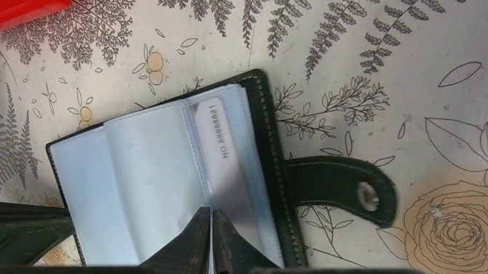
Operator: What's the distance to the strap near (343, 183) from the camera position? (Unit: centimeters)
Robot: Relative to the camera, the strap near (343, 183) sits at a depth of 13.0 centimeters.
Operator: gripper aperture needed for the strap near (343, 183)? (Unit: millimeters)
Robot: The width of the strap near (343, 183) is 21 millimeters.
